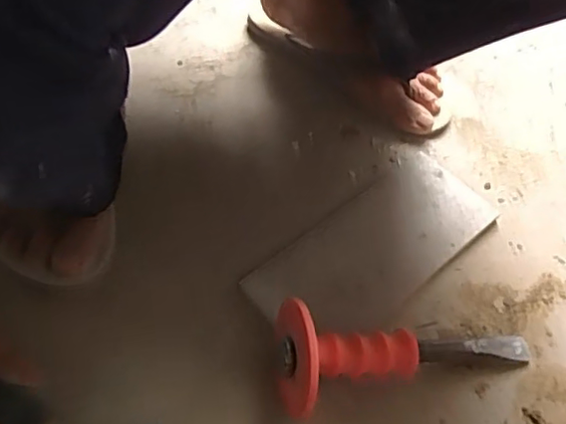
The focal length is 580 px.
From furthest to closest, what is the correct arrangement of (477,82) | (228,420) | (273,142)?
(477,82)
(273,142)
(228,420)

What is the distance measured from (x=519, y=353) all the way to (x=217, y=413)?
0.764ft

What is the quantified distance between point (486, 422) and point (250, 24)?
0.469m

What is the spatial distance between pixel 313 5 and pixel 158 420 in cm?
38.9

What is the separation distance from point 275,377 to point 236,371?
0.094 ft

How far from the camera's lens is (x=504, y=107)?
61.5 cm

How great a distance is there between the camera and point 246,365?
428mm

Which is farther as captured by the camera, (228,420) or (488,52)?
(488,52)

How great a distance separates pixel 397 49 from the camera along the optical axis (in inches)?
22.22

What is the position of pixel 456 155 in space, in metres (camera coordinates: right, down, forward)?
(0.172, -0.056, 0.575)

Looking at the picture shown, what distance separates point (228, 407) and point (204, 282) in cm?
10.3

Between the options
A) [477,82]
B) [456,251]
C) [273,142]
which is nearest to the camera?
[456,251]

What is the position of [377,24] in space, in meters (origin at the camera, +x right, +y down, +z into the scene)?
(0.090, -0.179, 0.553)

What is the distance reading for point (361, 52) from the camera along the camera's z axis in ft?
1.839

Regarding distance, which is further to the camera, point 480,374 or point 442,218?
point 442,218

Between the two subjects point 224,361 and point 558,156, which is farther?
point 558,156

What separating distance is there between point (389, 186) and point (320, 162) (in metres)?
0.069

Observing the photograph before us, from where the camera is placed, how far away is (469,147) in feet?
1.906

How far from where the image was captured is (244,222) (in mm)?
503

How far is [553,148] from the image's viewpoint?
58.7 centimetres

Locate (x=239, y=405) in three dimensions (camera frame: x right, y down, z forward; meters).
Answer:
(-0.031, 0.137, 0.413)

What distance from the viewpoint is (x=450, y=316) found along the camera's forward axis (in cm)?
46.8

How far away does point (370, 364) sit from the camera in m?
0.396
